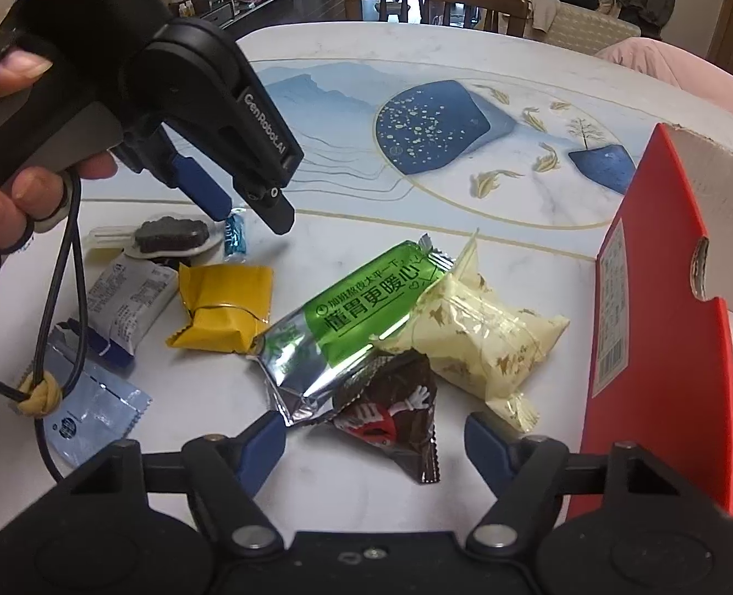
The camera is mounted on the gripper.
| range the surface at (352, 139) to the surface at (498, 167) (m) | 0.12 |
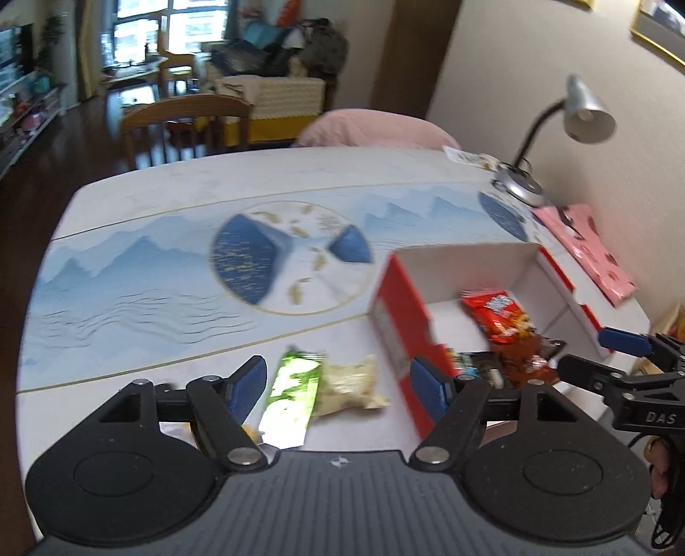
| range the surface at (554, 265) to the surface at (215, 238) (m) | 0.52 |
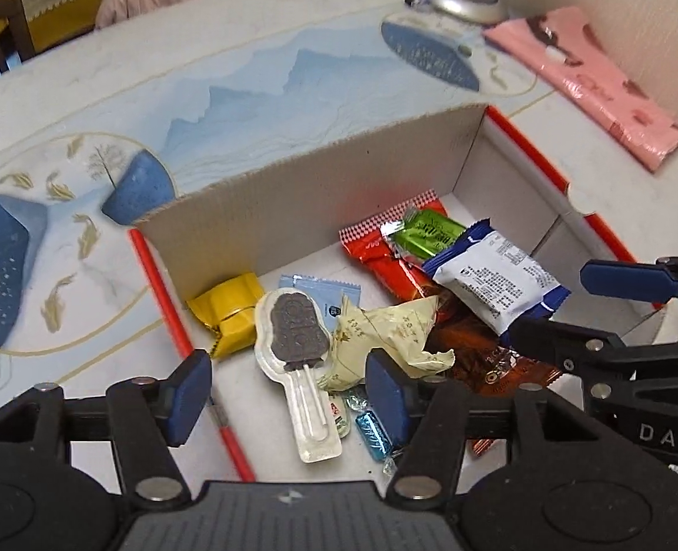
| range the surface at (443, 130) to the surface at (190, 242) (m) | 0.20 |
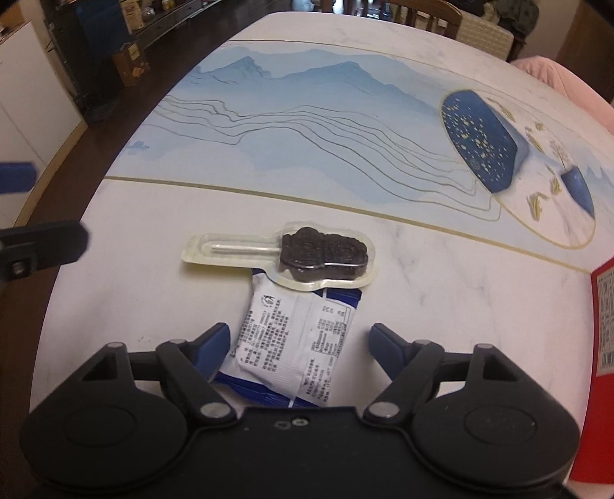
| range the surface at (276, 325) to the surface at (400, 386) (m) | 0.09 |
